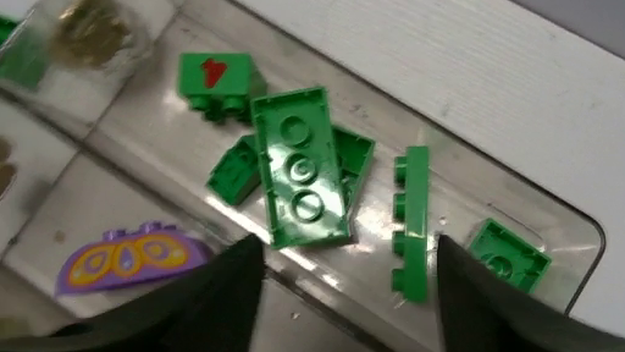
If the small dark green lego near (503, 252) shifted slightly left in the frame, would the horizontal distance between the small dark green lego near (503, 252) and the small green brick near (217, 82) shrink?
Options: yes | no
yes
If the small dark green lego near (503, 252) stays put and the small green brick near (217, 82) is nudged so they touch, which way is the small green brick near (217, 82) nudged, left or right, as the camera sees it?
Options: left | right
right
